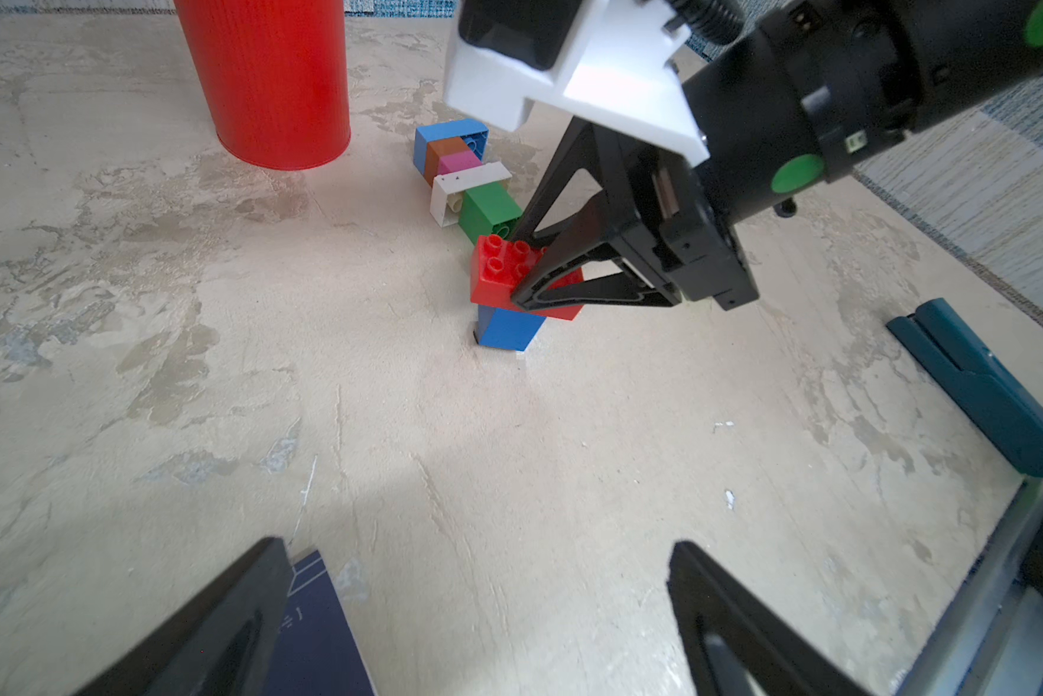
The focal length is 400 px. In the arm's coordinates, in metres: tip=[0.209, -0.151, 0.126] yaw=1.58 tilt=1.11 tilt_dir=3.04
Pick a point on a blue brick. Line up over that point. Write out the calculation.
Blue brick: at (512, 329)
Spot straight below the gripper: (438, 601)
Error right in the image ≈ 0.034 m
Error up in the image ≈ 0.133 m
Image right, in the arm's axes = (cos(yaw), sin(yaw)) = (cos(1.58), sin(1.58)) = (-0.009, 1.000)
Image up, in the arm's axes = (-sin(yaw), cos(yaw)) = (-1.000, -0.009)
Move = error right × image right + error up × image up = 0.034 × (-0.009, 1.000) + 0.133 × (-1.000, -0.009) = (-0.133, 0.033) m
Goal = tip + move = (0.209, -0.151) + (-0.133, 0.033) = (0.076, -0.118) m
Length of the move = √((-0.133)² + 0.033²) = 0.137 m
Lined up before moving (within 0.02 m)? 0.137 ≥ 0.02, so no
